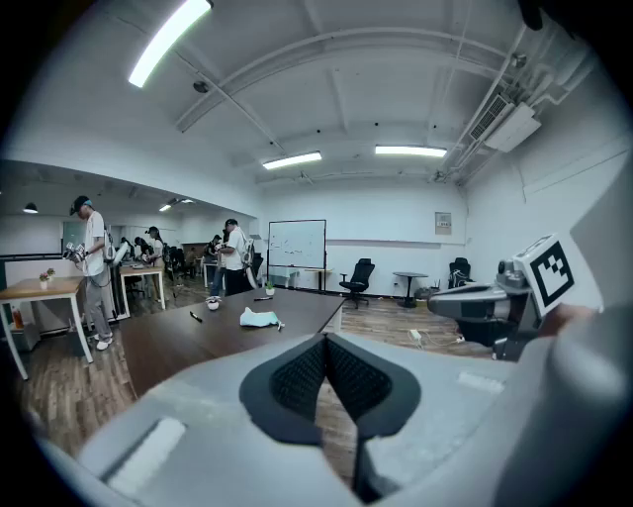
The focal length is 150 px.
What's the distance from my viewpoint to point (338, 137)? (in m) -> About 2.35 meters
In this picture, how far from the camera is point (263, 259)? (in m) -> About 3.98 meters
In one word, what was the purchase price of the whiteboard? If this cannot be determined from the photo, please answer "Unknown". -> Unknown
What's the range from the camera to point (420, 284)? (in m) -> About 3.18 meters
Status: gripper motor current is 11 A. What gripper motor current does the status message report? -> The reported gripper motor current is 11 A.
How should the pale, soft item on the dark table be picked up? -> Pinch a raised fold gently between the jaws and lift it slowly.
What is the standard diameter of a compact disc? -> A standard compact disc is 120 millimetres in diameter.
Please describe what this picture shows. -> The picture shows a wide-angle view of a bright room with tables, office chairs, a whiteboard and several people, with dark gripper jaws in the foreground.
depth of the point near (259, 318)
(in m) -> About 0.67 meters
